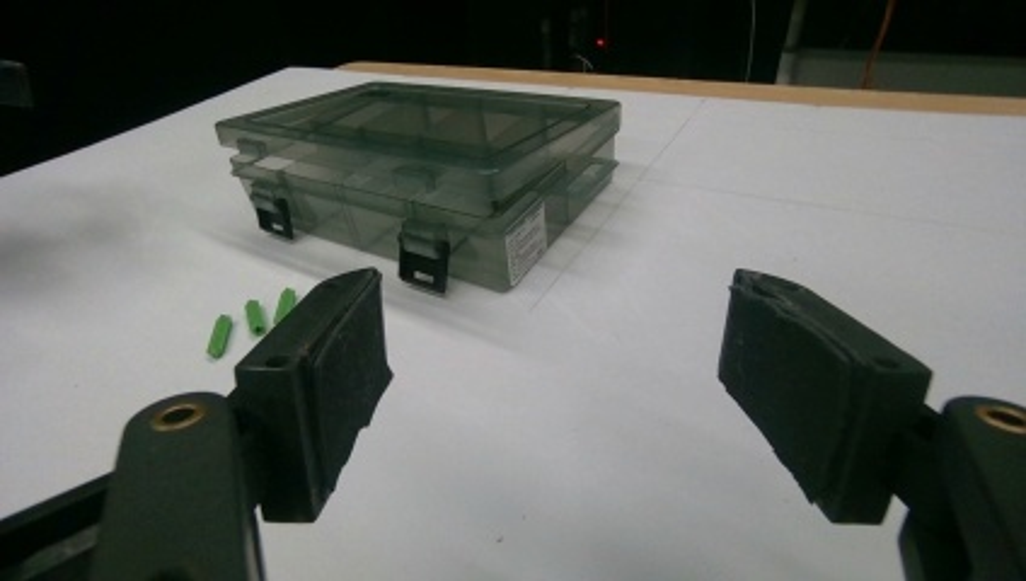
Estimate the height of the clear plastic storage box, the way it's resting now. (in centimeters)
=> About 6.4 centimeters.
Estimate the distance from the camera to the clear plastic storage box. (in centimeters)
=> About 21.6 centimeters.
